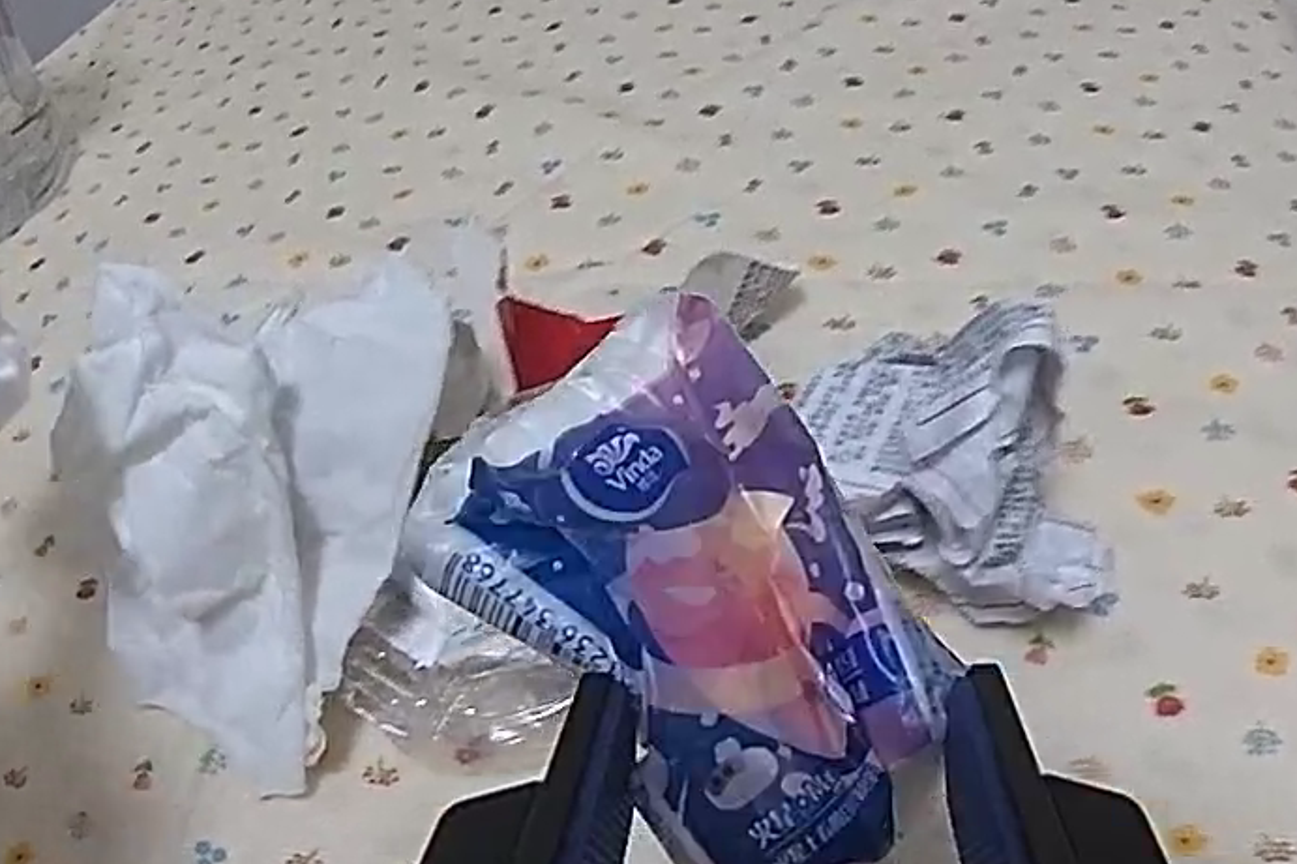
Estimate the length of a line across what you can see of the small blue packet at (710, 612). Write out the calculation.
Physical size ≈ 6.7 cm
Opposite edges: (529, 400), (895, 829)
Size in the image = √((895 - 529)² + (829 - 400)²) = 564 px
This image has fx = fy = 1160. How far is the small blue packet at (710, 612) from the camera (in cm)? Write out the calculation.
Distance = focal length × physical size / size in the image = 1160 × 6.7 / 564 = 13.8 cm
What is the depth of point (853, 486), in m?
0.23
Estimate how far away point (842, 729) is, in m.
0.13
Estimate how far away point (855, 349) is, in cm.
30.9
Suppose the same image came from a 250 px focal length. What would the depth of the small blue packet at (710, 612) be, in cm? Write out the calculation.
Distance = focal length × physical size / size in the image = 250 × 6.7 / 564 = 3.0 cm
